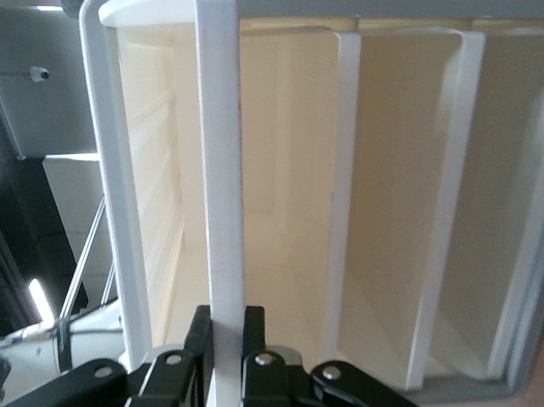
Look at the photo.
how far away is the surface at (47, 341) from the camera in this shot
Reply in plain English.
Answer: Close to 0.39m.
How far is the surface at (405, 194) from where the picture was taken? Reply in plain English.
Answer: Close to 0.28m.
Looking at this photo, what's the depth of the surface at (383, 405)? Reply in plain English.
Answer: Around 0.10m.
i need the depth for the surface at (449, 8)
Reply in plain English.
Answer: About 0.21m from the camera.
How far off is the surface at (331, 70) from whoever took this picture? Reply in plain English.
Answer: The camera is 0.23m from the surface at (331, 70).
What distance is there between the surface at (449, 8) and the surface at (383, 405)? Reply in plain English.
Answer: Around 0.19m, point to point.
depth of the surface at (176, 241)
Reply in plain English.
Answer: Estimated at 0.40m.
